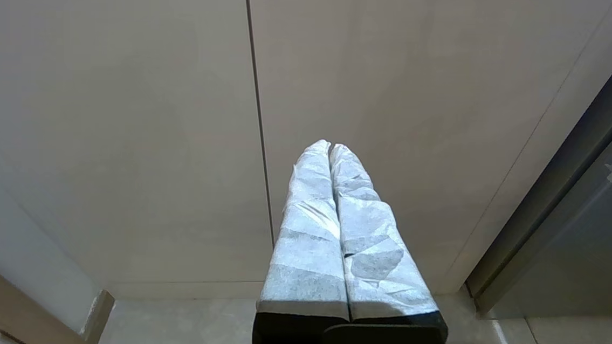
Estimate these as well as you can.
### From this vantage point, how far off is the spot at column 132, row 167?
roughly 0.652 m

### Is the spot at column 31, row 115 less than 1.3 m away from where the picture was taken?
yes

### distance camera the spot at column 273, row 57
roughly 0.496 m

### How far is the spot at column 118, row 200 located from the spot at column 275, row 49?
roughly 0.479 m

